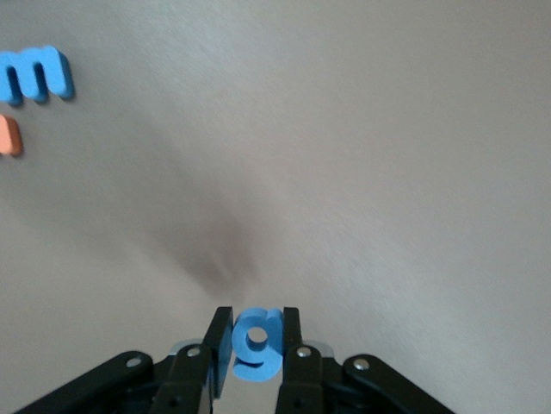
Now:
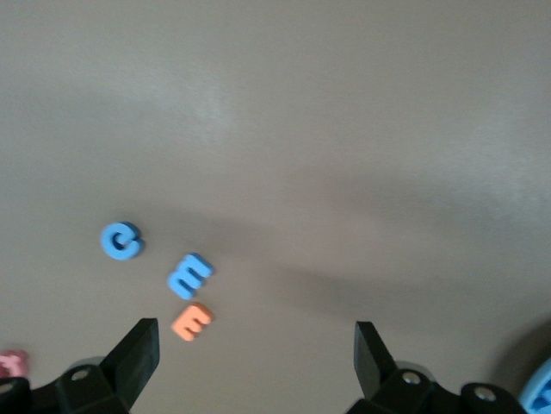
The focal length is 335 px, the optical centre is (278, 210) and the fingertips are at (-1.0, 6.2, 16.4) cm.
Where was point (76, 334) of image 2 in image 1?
out of view
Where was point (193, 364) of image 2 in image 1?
out of view
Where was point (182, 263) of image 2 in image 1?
[33, 50]
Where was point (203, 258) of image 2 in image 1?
[69, 68]
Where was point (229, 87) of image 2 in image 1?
out of view
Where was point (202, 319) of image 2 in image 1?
[2, 145]
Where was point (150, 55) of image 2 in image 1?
out of view
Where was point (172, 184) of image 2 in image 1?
out of view
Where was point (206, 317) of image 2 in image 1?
[8, 146]
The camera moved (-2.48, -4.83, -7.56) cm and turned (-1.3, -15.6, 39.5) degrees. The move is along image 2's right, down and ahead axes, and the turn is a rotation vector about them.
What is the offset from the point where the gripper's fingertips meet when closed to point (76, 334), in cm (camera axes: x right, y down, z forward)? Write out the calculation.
In image 1: out of view, so can't triangulate
Depth by eye ~ 30.9 cm
Right of the camera ~ -18.9 cm
Down from the camera ~ 11.5 cm
From the fingertips = (right, down, depth) - fingertips = (-18.9, 11.5, 30.9) - (-1.0, 6.2, 16.4) = (-17.9, 5.3, 14.5) cm
If I closed now, would that point be between the fingertips? no
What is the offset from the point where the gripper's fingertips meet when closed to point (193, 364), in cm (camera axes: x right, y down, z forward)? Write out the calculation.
In image 1: out of view, so can't triangulate
Depth by eye ~ 30.2 cm
Right of the camera = (x - centre x) * depth / focal length = (193 - 278) * 30.2 / 335 = -7.7 cm
Down from the camera = (y - centre y) * depth / focal length = (364 - 210) * 30.2 / 335 = 13.9 cm
From the fingertips = (right, down, depth) - fingertips = (-7.7, 13.9, 30.2) - (-1.0, 6.2, 16.4) = (-6.7, 7.7, 13.8) cm
If I closed now, would that point be between the fingertips? no
